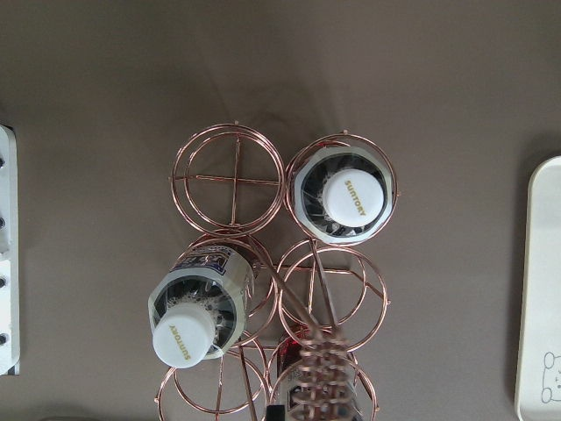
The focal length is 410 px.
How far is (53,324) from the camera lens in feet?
1.409

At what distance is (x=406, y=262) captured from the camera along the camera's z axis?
440 mm

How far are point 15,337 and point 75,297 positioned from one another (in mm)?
73

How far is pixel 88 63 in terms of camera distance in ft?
1.338

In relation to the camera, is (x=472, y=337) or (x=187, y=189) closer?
(x=187, y=189)

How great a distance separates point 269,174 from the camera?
1.396ft

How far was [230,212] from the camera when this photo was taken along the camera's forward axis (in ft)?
1.402

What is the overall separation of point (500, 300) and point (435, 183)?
150 millimetres

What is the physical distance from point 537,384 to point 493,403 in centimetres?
5.5

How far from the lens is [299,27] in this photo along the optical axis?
413mm

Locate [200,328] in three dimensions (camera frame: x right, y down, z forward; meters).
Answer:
(-0.043, 0.062, 0.217)

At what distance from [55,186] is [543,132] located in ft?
1.684

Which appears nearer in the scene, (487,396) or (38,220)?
(38,220)

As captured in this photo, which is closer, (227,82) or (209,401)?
(227,82)

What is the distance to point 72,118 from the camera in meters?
0.412

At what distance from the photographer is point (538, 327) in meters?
0.452

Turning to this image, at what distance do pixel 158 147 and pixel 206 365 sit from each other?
0.237 m

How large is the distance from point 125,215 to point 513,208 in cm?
41.2

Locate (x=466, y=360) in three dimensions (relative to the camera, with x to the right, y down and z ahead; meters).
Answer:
(0.207, 0.165, 0.453)

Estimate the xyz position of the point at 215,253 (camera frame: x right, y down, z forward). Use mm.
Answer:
(-49, 30, 303)

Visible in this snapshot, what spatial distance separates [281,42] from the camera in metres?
0.414
